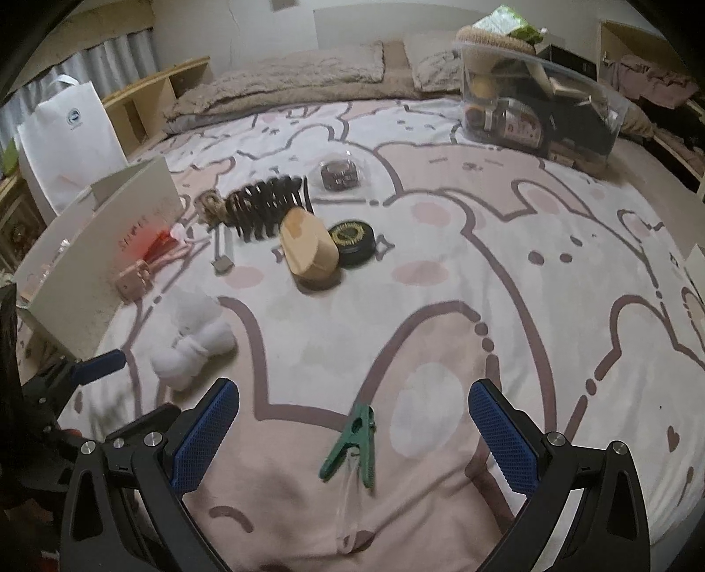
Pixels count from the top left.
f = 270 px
Query: Depth estimate for the surface at x=441, y=129, please. In cm, please.
Result: Approximately 45.6 centimeters.
Query: Judging from the image, how far is the surface at x=184, y=269 from the surface at x=510, y=374, in cm?
Result: Approximately 34.9 centimeters.
Query: need distance the surface at x=406, y=193 to the surface at x=441, y=129
In cm, please.
Result: Approximately 28.5 centimeters.
Query: Quick one: depth of the surface at x=377, y=319, in cm?
Result: Approximately 20.7 centimeters.
Query: Quick one: depth of the surface at x=406, y=193, in cm?
Result: Approximately 31.5 centimeters.
Query: How much farther into the scene does the surface at x=198, y=141 lie than the surface at x=184, y=269, in cm?
Result: Approximately 31.2 centimeters.
Query: Hey, which is nearer the camera, the surface at x=362, y=473 or the surface at x=510, y=374?
Result: The surface at x=362, y=473.
